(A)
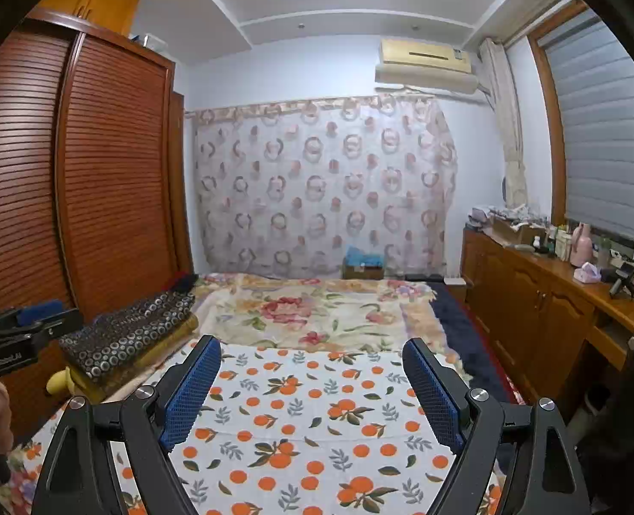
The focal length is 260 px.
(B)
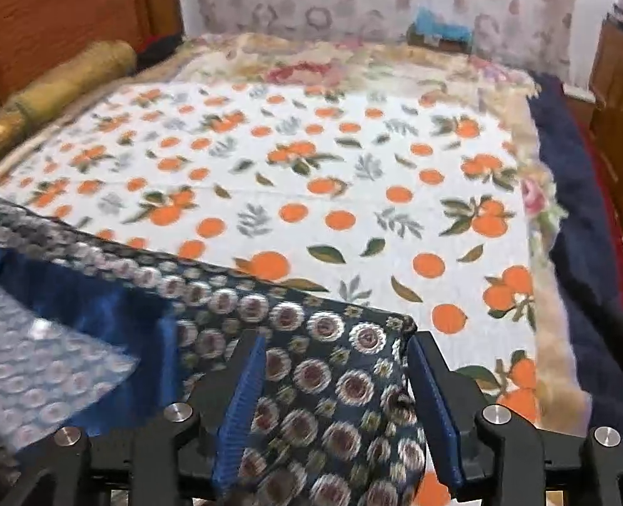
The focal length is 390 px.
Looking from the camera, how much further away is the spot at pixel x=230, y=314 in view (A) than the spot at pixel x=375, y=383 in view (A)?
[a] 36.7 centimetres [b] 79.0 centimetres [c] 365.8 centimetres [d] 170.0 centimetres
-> [b] 79.0 centimetres
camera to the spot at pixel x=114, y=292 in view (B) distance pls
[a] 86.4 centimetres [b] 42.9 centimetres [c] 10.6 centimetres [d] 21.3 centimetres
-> [d] 21.3 centimetres
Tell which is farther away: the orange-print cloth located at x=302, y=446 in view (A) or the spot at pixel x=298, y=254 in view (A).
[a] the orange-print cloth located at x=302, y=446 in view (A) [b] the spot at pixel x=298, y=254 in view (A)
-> [b] the spot at pixel x=298, y=254 in view (A)
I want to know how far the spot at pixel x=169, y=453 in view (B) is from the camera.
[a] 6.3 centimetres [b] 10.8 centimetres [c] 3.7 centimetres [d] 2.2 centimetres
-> [a] 6.3 centimetres
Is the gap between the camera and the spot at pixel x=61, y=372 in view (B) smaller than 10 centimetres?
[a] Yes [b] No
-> [b] No
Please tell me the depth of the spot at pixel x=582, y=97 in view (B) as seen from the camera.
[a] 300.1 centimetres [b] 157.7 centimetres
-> [b] 157.7 centimetres
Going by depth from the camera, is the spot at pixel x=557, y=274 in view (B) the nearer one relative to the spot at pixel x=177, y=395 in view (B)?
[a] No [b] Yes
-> [a] No
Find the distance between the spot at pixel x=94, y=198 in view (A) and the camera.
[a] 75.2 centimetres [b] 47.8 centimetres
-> [a] 75.2 centimetres
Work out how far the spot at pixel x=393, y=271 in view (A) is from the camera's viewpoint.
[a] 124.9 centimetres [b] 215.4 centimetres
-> [b] 215.4 centimetres
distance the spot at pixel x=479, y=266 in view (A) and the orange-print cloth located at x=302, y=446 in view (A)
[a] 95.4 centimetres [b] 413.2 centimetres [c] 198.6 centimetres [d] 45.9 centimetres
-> [c] 198.6 centimetres
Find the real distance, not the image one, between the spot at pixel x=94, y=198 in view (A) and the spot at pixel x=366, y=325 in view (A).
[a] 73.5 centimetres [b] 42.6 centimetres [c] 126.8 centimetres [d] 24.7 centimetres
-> [c] 126.8 centimetres
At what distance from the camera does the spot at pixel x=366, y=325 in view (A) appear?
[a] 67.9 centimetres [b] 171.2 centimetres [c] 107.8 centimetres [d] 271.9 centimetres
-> [c] 107.8 centimetres
